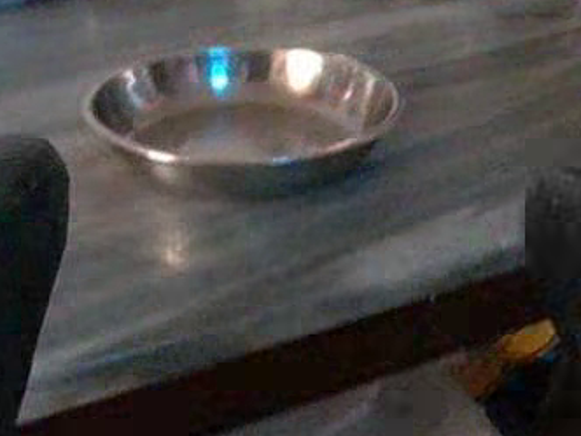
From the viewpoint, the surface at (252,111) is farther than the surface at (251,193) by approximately 8 centimetres.
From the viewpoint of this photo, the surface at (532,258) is 10 centimetres away.
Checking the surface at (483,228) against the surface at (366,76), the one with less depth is the surface at (483,228).
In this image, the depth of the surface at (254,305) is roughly 26 centimetres.
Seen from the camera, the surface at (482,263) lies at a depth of 28 centimetres.
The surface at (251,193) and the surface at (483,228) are 10 centimetres apart.
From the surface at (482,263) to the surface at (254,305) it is 9 centimetres.
